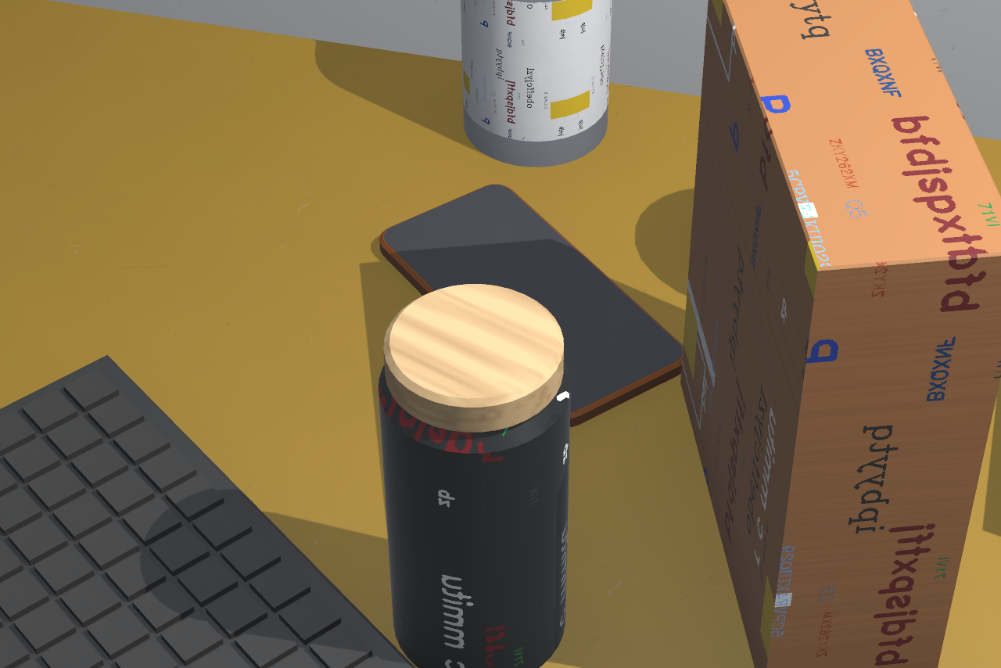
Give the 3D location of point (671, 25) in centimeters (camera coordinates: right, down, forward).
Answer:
(11.4, -20.5, 138.7)

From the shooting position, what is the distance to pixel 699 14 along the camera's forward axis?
1375mm

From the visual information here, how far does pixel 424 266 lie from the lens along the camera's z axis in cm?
90.4

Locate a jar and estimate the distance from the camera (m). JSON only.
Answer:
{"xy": [476, 478], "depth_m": 0.667}

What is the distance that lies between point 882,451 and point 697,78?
77.9 centimetres

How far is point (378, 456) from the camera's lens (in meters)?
0.832

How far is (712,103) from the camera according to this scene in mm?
742

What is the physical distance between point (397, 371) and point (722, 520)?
186 millimetres

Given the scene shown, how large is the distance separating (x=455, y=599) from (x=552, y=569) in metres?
0.036

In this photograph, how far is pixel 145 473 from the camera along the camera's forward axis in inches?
31.60

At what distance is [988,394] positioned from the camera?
0.648 metres

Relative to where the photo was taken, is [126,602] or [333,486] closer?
[126,602]

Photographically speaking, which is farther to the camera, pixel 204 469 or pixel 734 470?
pixel 204 469

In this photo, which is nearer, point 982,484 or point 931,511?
point 931,511

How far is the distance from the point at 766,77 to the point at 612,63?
753 mm

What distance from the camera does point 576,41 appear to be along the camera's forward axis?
0.925m

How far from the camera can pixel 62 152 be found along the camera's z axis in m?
0.978

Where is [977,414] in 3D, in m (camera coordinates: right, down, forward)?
(0.149, 0.025, 0.654)
